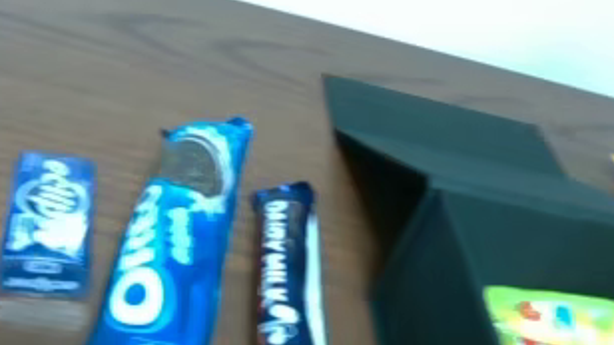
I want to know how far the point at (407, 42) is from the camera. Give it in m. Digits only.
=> 0.670
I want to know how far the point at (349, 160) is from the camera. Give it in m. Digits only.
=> 0.450
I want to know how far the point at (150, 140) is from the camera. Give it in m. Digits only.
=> 0.394
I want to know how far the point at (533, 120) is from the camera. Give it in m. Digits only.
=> 0.600
